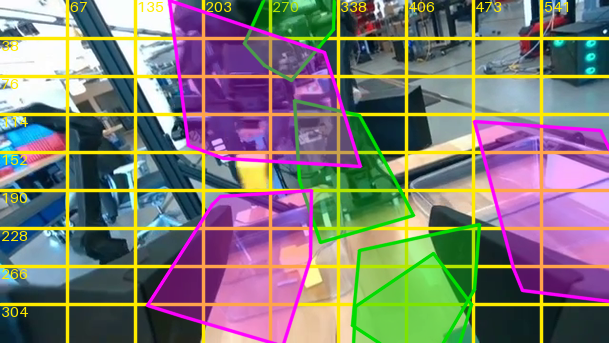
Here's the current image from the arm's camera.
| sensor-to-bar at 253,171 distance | 0.33 m |
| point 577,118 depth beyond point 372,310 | 1.83 m |
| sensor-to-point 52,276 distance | 2.75 m |
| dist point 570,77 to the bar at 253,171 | 3.70 m |
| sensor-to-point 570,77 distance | 2.85 m |
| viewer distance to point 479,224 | 0.09 m |
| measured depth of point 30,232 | 2.72 m |
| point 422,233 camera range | 0.53 m |
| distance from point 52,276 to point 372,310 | 3.40 m |
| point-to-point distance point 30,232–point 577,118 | 4.59 m |
